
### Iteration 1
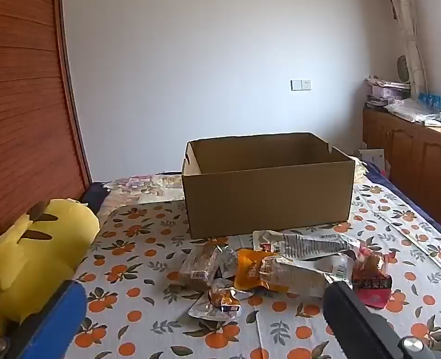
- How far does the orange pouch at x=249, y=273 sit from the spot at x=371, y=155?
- 209.4 cm
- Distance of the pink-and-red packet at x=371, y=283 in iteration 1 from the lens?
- 32.9 cm

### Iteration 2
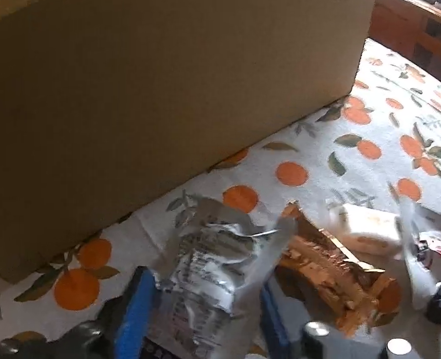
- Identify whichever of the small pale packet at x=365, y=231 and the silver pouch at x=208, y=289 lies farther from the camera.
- The small pale packet
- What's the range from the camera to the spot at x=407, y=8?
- 87.1 cm
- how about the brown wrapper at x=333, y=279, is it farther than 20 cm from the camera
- Nope

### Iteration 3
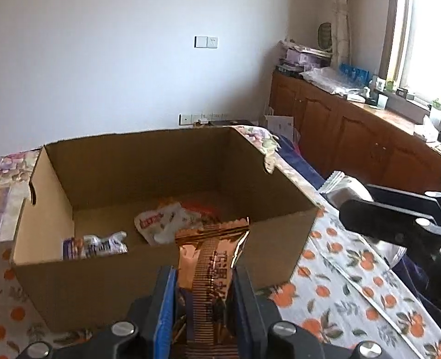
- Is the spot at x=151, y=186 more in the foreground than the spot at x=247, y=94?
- Yep
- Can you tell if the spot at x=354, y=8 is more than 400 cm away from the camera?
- Nope
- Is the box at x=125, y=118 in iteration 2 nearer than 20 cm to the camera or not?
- Yep
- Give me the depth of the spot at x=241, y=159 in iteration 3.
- 43.7 cm
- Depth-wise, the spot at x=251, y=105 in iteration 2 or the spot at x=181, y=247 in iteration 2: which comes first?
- The spot at x=181, y=247 in iteration 2
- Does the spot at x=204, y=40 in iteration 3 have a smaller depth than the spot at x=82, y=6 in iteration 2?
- Nope
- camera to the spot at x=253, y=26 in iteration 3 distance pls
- 192.7 cm
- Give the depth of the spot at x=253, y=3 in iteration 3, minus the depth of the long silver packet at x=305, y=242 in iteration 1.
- 142.1 cm
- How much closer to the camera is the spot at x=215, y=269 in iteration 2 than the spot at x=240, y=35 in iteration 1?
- 188.3 cm
